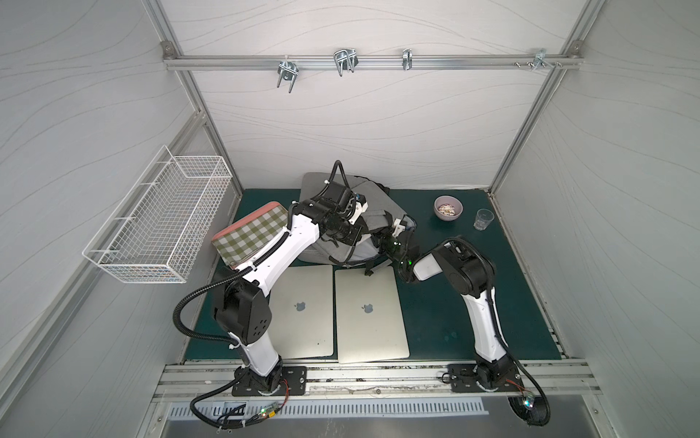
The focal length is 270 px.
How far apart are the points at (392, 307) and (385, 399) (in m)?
0.25
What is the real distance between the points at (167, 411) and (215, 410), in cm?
12.4
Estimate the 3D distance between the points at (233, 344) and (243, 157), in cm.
81.3
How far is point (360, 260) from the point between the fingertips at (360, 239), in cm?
11.8
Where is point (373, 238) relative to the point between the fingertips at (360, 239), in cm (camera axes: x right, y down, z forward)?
4.6, 0.8, 12.3
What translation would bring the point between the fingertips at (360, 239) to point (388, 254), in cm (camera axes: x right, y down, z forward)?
9.6, 5.9, 8.0
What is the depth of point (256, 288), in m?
0.45
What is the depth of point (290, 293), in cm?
91.4
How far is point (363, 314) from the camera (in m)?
0.87
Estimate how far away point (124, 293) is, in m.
0.64
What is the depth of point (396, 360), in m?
0.80
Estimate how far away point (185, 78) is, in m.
0.84
